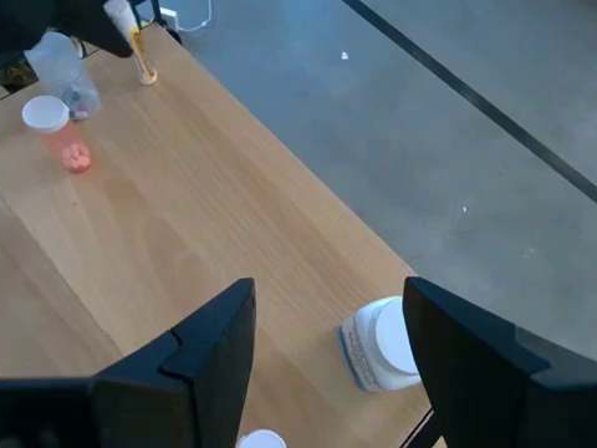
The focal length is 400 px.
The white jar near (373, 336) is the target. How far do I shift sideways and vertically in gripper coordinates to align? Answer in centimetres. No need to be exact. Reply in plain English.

The in-plane displacement from the gripper axis to the white jar near (373, 336) amounts to 3 cm right and 7 cm down.

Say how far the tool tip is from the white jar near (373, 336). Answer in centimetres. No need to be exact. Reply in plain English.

11 cm, roughly.

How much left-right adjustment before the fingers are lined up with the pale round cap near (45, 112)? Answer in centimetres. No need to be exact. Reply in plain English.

Maybe 18 cm left.

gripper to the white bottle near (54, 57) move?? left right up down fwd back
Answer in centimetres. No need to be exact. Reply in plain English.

The white bottle near (54, 57) is 18 cm left, 7 cm up and 21 cm forward.

